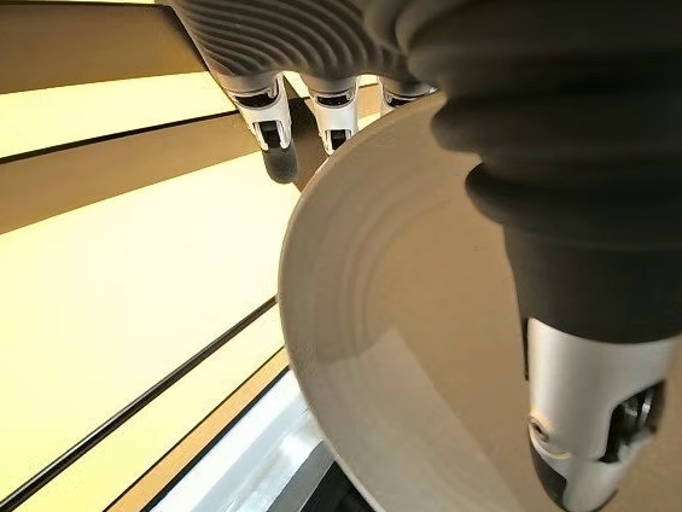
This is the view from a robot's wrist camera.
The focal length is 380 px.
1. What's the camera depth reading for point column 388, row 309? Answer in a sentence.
Looking through the camera, point column 388, row 309 is about 17.0 cm away.
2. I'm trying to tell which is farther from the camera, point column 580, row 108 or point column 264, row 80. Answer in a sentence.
Between point column 580, row 108 and point column 264, row 80, the more distant from the lens is point column 264, row 80.
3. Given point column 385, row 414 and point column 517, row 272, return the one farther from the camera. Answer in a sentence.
Of point column 385, row 414 and point column 517, row 272, the more distant from the viewpoint is point column 385, row 414.
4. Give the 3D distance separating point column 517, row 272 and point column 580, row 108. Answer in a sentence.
The distance of point column 517, row 272 from point column 580, row 108 is about 3.0 cm.
